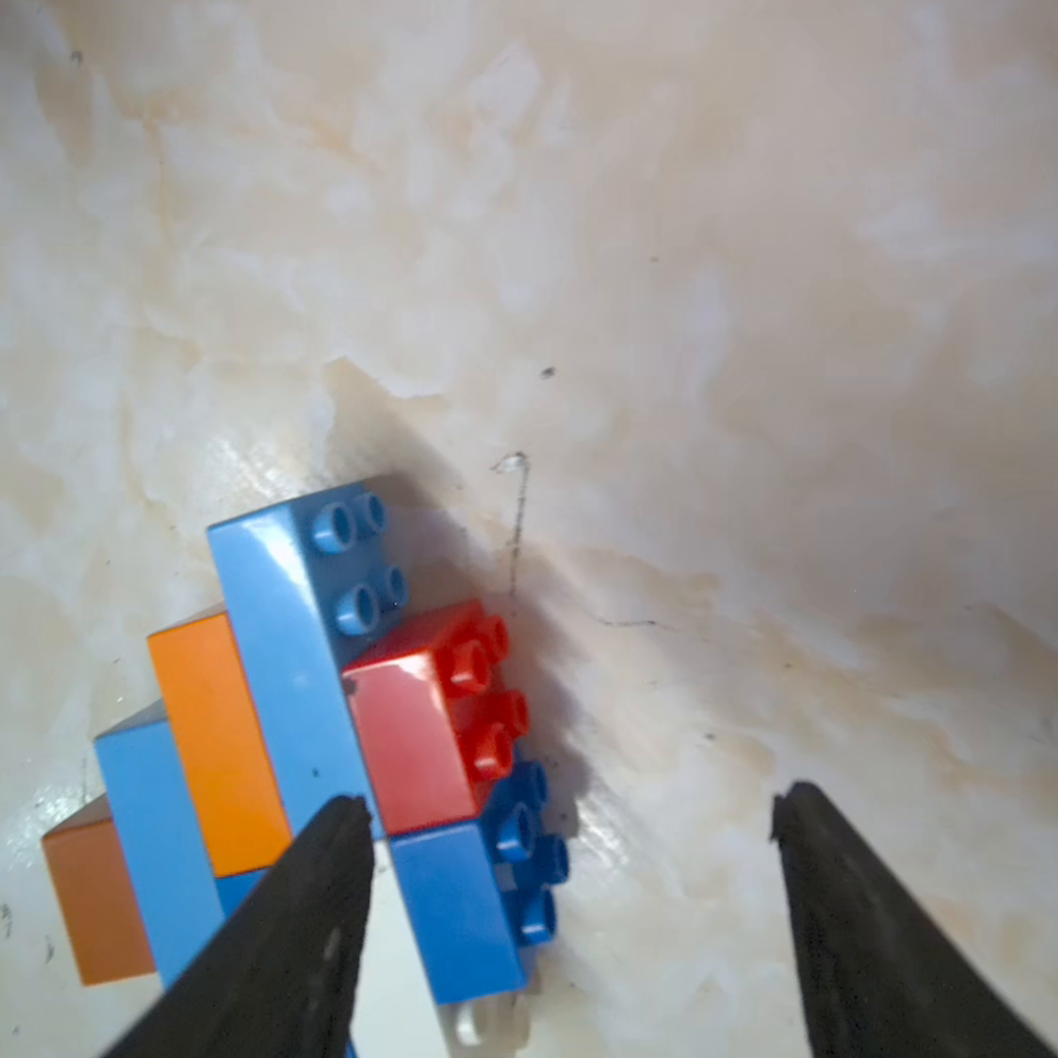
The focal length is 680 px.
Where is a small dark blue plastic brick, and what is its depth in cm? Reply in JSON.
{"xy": [479, 869], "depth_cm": 13.1}
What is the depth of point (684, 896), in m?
0.15
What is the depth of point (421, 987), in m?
0.14
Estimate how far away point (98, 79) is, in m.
0.17
